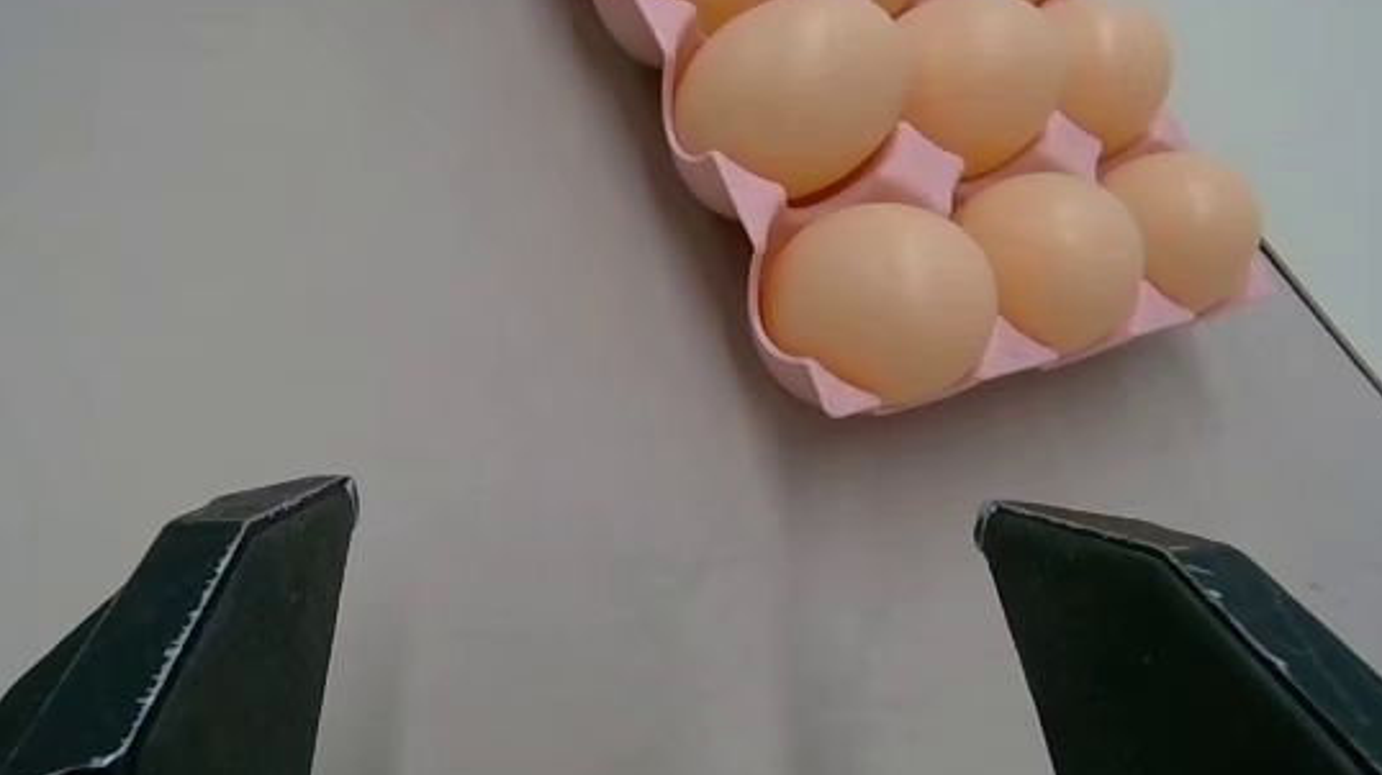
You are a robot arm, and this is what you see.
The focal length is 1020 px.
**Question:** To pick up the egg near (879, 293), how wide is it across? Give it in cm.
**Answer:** 4.0 cm

